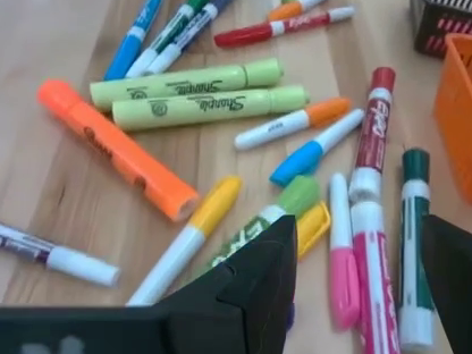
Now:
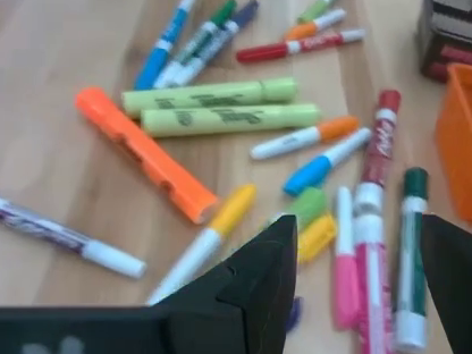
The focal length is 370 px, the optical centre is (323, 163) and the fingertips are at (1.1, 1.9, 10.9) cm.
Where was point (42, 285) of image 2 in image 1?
[5, 297]
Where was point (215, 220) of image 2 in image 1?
[195, 217]
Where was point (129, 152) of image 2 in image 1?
[99, 148]
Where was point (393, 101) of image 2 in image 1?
[387, 79]
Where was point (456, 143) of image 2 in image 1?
[458, 119]
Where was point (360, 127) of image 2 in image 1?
[352, 108]
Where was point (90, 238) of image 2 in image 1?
[55, 245]
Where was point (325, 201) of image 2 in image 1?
[317, 190]
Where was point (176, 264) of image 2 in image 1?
[154, 267]
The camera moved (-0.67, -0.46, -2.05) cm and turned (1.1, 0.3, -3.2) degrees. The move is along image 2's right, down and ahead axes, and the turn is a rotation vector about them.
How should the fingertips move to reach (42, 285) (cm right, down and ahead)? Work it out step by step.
Same point in image 1: (5, 297)
Lens distortion: small
Without the rotation = (5, 297) rotated by (-1.1, -0.3, 3.2) degrees = (-8, 287)
Disparity in x = -8 - 42 = -50 px
Pixels from centre = -8 - 323 = -331 px
Depth = (focal length * move right - pixels from centre * move ahead) / disparity = (370 * (-0.67) - (-331) * (-2.05)) / (-50) = (-247.9 - 678.55) / (-50) = -926.45 / (-50) = 18.5 cm
Right of the camera: about -14.3 cm
Down from the camera: about 6.2 cm
From the fingertips = (right, down, depth) - fingertips = (-14.3, 6.2, 18.5) - (1.1, 1.9, 10.9) = (-15.4, 4.3, 7.6) cm
Between the fingers? no
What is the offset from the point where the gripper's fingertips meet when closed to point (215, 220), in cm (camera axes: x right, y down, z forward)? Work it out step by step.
Same point in image 1: (195, 217)
Lens distortion: small
Without the rotation = (195, 217) rotated by (-1.1, -0.3, 3.2) degrees = (189, 217)
Disparity in x = 189 - 215 = -26 px
Pixels from centre = 189 - 323 = -134 px
Depth = (focal length * move right - pixels from centre * move ahead) / disparity = (370 * (-0.67) - (-134) * (-2.05)) / (-26) = (-247.9 - 274.7) / (-26) = -522.6 / (-26) = 20.1 cm
Right of the camera = (x - centre x) * depth / focal length = (215 - 323) * 20.1 / 370 = -5.9 cm
Down from the camera = (y - centre y) * depth / focal length = (220 - 163) * 20.1 / 370 = 3.1 cm
From the fingertips = (right, down, depth) - fingertips = (-5.9, 3.1, 20.1) - (1.1, 1.9, 10.9) = (-7.0, 1.2, 9.2) cm
Between the fingers? no
